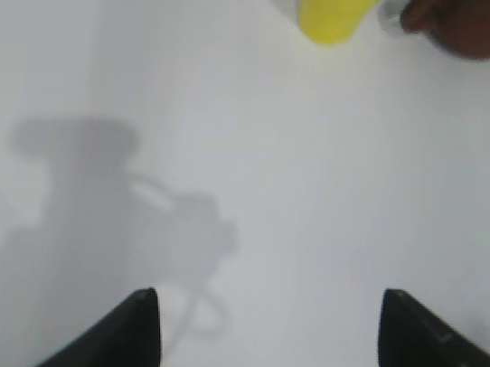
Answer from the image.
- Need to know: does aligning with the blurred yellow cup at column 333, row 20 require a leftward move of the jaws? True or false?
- false
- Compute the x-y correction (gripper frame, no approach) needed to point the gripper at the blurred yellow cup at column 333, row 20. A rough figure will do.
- Move the gripper 5 cm right and 8 cm up.
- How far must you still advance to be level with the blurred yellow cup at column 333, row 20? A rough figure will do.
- Estimated 26 cm.
